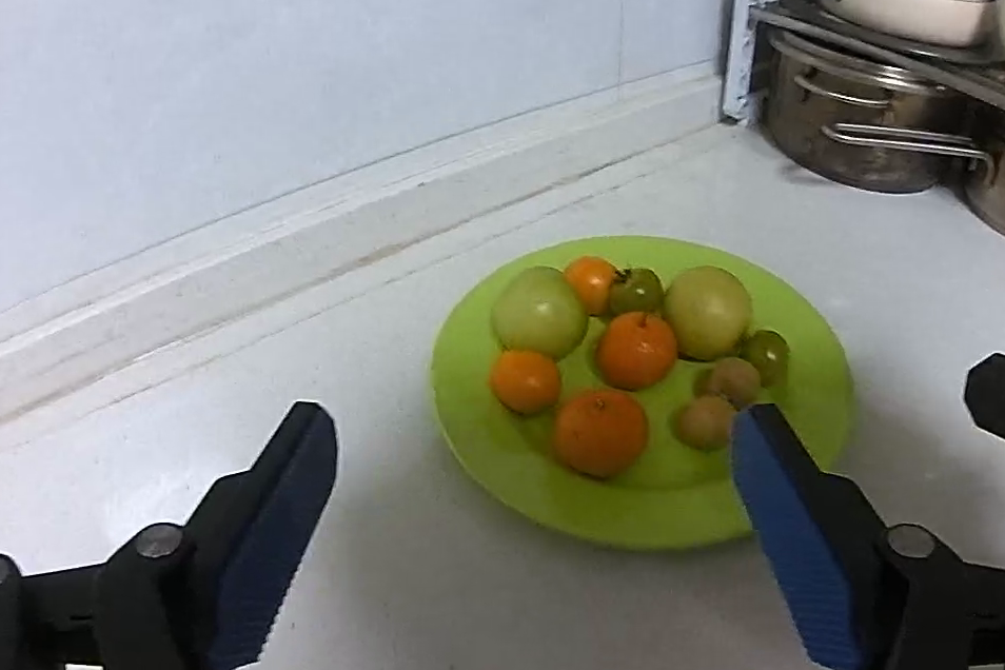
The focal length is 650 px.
I need the width of the orange at [596, 428]. Give it in metres. Digits only.
Answer: 0.042
What distance is there between the orange at [596, 428] and the lime-green plate at [678, 499]? Give it in metres. Digits only.
Answer: 0.049
What's the range from the camera to the lime-green plate at [678, 499]? Give it in metres. Digits only.
Answer: 0.264
